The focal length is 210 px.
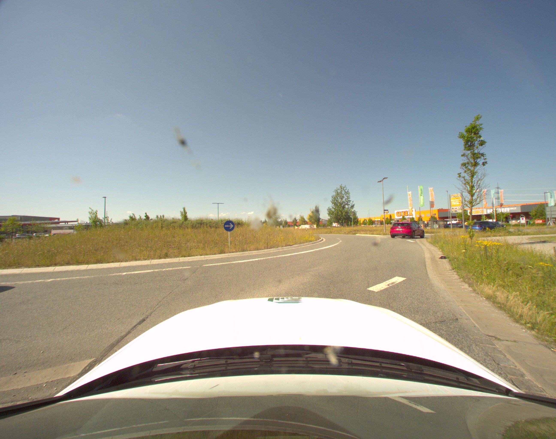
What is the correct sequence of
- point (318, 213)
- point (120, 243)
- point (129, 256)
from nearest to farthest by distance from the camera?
point (129, 256), point (120, 243), point (318, 213)

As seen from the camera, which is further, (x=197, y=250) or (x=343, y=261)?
(x=197, y=250)

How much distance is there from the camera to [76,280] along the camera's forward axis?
5.95m

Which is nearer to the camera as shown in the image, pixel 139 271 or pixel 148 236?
pixel 139 271

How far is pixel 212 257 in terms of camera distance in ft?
29.5

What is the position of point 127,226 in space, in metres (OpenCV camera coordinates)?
(-10.76, 0.56, 14.48)

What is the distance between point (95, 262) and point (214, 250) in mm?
4368

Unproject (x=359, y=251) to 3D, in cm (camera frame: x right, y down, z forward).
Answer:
(373, 156, 995)

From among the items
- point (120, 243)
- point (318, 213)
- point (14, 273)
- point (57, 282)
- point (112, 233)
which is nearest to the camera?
point (57, 282)

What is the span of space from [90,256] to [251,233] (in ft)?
28.5

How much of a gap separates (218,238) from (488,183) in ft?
44.7

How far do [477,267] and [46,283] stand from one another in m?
11.6

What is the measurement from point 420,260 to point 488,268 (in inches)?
79.4

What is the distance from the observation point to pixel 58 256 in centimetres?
824

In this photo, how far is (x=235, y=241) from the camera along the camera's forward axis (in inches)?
501

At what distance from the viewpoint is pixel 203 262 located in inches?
313

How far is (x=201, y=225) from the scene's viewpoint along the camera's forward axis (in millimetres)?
16049

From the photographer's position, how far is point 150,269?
23.1 ft

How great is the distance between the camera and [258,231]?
17206mm

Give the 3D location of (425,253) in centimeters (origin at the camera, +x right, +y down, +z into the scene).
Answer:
(621, 148, 897)

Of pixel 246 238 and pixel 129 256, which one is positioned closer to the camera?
pixel 129 256

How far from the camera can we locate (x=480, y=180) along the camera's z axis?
10028 millimetres

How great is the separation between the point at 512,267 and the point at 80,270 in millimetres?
13005
